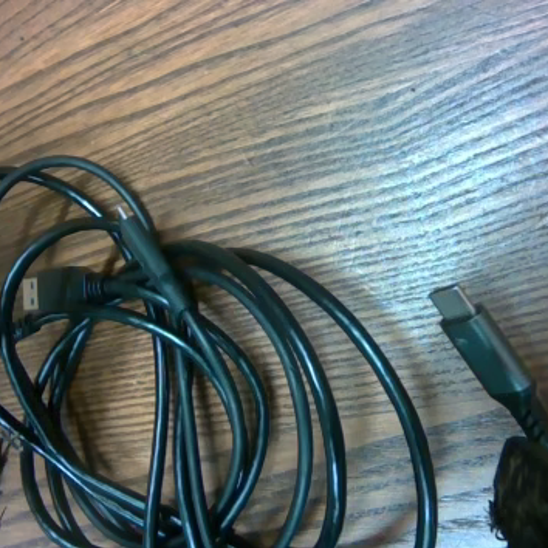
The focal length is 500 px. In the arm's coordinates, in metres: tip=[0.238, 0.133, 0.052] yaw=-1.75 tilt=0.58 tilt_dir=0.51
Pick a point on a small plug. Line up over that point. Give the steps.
Small plug: at (472, 332)
Where the gripper would land: (325, 400)
Offset right in the image ~ 0.039 m
Offset up in the image ~ 0.022 m
Image right, in the arm's axes = (cos(yaw), sin(yaw)) = (cos(-1.75), sin(-1.75)) = (-0.178, -0.984)
Image up, in the arm's axes = (-sin(yaw), cos(yaw)) = (0.984, -0.178)
Move = offset right * image right + offset up * image up = 0.039 * (-0.178, -0.984) + 0.022 * (0.984, -0.178) = (0.015, -0.042) m
Goal = tip + move = (0.238, 0.133) + (0.015, -0.042) = (0.253, 0.091) m
Length of the move = sqrt(0.015**2 + (-0.042)**2) = 0.045 m
Lined up already (within 0.02 m)? 0.045 >= 0.02, so no
